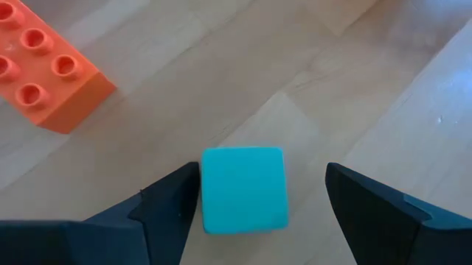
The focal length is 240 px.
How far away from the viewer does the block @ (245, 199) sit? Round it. 8 centimeters.
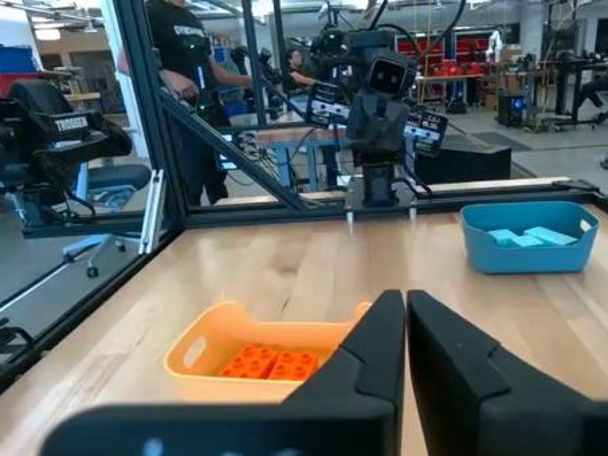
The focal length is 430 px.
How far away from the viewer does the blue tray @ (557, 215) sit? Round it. 56 centimeters.
